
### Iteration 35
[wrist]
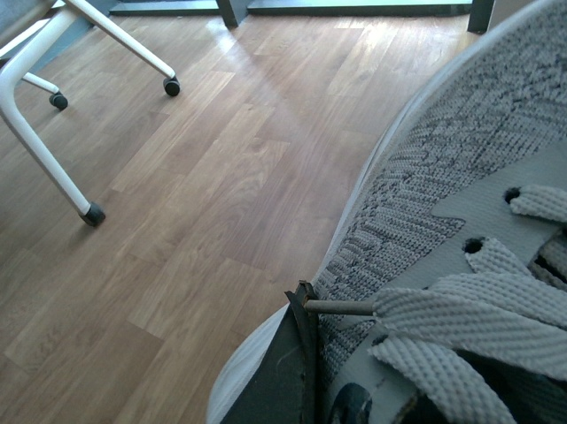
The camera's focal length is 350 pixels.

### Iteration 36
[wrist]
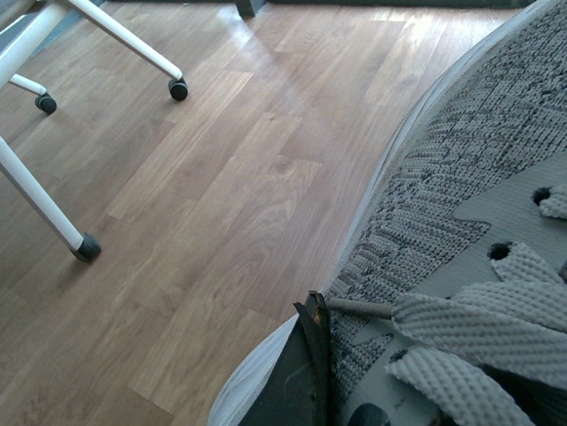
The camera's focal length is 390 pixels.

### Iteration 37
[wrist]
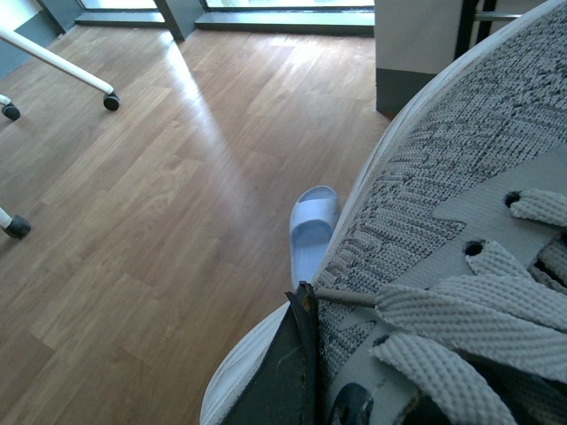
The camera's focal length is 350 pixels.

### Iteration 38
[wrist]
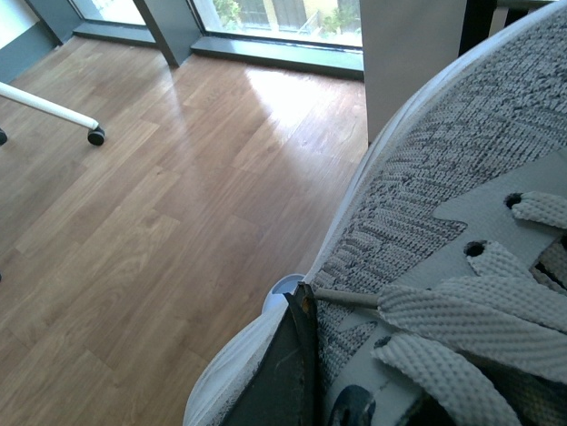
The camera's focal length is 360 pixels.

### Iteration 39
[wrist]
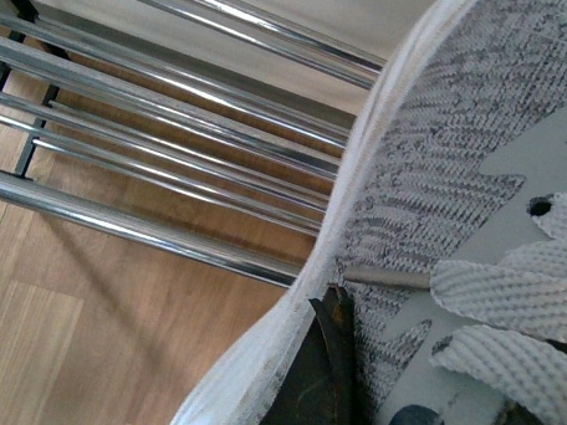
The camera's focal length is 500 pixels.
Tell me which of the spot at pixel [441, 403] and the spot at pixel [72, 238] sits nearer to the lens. The spot at pixel [441, 403]
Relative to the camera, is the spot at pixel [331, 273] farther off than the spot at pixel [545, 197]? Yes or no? Yes
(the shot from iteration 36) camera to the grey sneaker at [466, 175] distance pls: About 0.09 meters
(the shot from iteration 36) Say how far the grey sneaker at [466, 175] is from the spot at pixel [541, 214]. About 0.02 meters
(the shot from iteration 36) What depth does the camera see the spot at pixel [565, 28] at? About 0.10 meters
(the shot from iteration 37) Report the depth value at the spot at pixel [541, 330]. About 0.06 meters
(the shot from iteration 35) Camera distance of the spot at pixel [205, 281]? About 0.72 meters
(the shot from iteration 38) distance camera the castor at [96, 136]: About 1.40 meters
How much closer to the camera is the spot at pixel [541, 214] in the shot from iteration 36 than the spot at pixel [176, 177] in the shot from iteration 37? 0.98 meters
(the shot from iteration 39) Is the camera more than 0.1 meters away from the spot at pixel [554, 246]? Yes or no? No
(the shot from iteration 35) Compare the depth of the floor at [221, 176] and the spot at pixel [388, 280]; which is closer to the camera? The spot at pixel [388, 280]
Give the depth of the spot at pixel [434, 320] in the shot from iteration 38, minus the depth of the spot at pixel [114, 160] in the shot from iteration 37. -1.14 meters
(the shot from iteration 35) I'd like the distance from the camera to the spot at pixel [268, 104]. About 1.01 meters
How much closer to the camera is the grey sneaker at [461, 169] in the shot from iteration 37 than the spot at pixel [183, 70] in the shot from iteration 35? 1.18 meters
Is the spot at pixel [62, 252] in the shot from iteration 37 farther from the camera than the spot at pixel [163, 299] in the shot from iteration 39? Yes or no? Yes
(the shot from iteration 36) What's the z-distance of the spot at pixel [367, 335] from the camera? About 0.08 meters
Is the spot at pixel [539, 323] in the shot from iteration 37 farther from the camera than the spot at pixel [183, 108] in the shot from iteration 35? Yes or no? No
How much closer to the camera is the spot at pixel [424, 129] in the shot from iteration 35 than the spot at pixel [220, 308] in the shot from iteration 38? 0.73 meters
